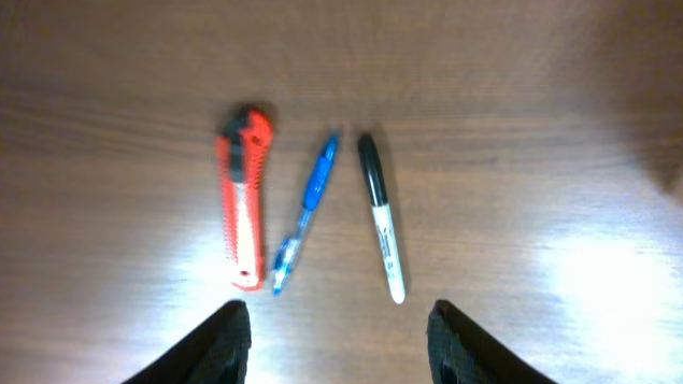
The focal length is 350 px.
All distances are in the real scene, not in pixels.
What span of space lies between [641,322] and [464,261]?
0.465 feet

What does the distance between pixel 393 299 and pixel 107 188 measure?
25.2 centimetres

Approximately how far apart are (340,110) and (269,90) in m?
0.05

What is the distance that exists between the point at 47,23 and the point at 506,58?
31.2 centimetres

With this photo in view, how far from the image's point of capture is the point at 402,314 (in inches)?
11.33

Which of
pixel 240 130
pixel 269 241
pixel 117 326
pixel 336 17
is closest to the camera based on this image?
pixel 336 17

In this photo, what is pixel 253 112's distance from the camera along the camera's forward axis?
0.789 ft

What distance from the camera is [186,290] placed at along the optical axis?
312mm

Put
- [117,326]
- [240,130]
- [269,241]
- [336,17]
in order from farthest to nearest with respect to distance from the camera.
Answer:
1. [117,326]
2. [269,241]
3. [240,130]
4. [336,17]

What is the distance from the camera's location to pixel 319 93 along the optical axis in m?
0.23

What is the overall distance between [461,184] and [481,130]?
0.127 ft

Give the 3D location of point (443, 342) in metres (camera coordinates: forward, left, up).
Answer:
(0.081, -0.024, -0.035)

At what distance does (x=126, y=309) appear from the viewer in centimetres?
33.0

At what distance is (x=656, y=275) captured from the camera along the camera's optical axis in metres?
0.25

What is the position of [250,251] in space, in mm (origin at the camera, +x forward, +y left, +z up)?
(283, 74, -48)

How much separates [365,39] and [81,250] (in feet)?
1.00

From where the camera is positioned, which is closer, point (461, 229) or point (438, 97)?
point (438, 97)

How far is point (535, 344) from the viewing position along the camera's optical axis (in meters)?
0.28

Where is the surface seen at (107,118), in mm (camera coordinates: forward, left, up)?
(265, 179, 56)

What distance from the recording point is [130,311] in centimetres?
33.1

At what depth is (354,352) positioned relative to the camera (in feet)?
1.01

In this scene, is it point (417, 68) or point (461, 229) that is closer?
point (417, 68)

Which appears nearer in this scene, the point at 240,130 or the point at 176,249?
the point at 240,130
